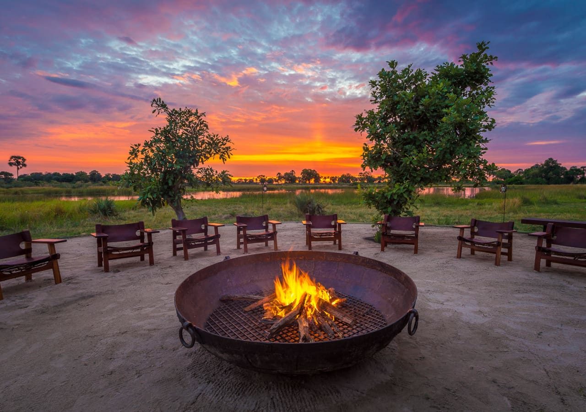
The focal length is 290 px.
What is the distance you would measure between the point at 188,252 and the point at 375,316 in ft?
14.8

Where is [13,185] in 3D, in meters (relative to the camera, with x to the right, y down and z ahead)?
(-37.81, -2.82, 38.78)

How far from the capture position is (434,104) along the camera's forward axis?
20.1ft

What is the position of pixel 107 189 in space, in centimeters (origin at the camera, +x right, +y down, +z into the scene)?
(-2046, -180, 3162)

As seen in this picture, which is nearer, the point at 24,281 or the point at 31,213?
the point at 24,281

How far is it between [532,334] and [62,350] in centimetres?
437

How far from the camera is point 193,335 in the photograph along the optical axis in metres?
1.96

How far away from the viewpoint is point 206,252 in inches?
241

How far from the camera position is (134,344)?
104 inches

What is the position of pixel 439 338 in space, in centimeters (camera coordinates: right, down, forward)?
(139, 126, 271)

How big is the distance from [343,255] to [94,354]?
271 cm

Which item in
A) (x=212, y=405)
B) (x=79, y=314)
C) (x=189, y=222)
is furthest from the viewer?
(x=189, y=222)

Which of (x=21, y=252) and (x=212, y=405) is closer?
(x=212, y=405)

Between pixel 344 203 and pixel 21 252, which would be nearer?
pixel 21 252

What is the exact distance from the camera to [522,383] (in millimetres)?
2111

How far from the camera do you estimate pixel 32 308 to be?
341cm

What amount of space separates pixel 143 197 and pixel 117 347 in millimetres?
4164

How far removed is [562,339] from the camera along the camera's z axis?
8.77ft

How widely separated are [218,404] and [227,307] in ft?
3.87

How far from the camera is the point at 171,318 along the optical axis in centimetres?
316

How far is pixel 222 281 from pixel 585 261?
5372 millimetres

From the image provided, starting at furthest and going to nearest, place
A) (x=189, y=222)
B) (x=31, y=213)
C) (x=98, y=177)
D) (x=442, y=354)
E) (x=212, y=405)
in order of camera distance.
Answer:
1. (x=98, y=177)
2. (x=31, y=213)
3. (x=189, y=222)
4. (x=442, y=354)
5. (x=212, y=405)

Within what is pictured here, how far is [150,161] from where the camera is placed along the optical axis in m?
6.27
